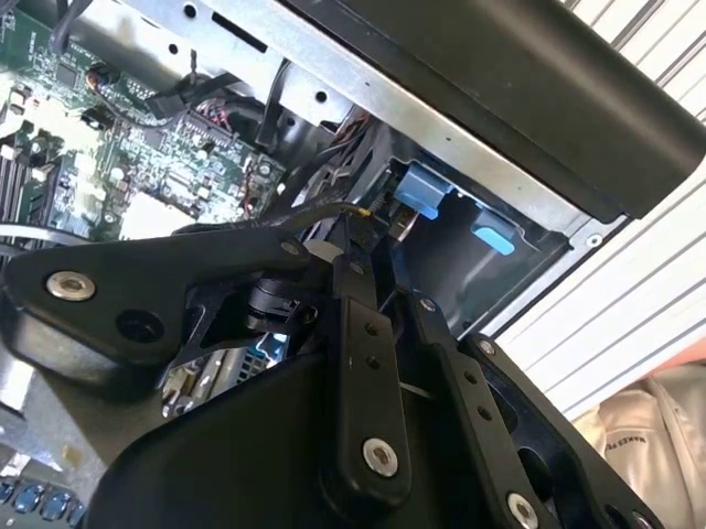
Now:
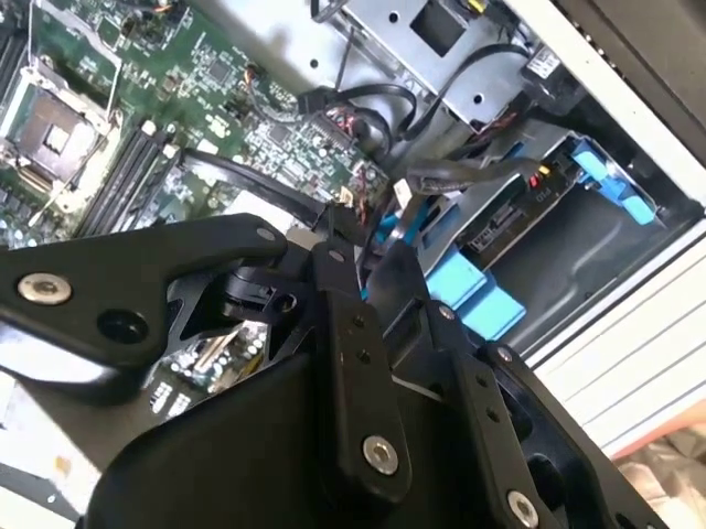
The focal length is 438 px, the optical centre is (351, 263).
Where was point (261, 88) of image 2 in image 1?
[119, 89]
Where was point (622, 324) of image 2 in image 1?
[583, 288]
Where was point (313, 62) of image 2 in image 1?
[172, 47]
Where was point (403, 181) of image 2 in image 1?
[282, 185]
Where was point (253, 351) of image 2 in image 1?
hidden
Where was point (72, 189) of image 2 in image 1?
out of view
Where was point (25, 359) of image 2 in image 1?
moved
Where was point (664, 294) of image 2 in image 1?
[627, 253]
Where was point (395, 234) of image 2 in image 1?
hidden
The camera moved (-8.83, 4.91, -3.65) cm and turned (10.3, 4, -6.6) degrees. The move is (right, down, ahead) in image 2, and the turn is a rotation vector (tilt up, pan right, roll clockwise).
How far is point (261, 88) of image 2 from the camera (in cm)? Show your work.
Same point in image 1: (119, 89)
Lens distortion: small
Without the rotation = (119, 89) rotated by (-10.3, -4, 6.6) degrees = (111, 144)
Parallax in x = 111 - 261 = -150 px
Pixels from centre = 111 - 351 = -240 px
Depth = (focal length * move right - pixels from centre * move ahead) / parallax = (438 * (-8.83) - (-240) * (-3.65)) / (-150) = (-3867.54 - 876) / (-150) = -4743.54 / (-150) = 31.6 cm
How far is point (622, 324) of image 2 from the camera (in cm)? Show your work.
Same point in image 1: (583, 288)
Lens distortion: small
Without the rotation = (583, 288) rotated by (-10.3, -4, 6.6) degrees = (543, 391)
Parallax in x = 543 - 622 = -79 px
Pixels from centre = 543 - 351 = 192 px
Depth = (focal length * move right - pixels from centre * move ahead) / parallax = (438 * (-8.83) - 192 * (-3.65)) / (-79) = (-3867.54 - (-700.8)) / (-79) = -3166.74 / (-79) = 40.1 cm
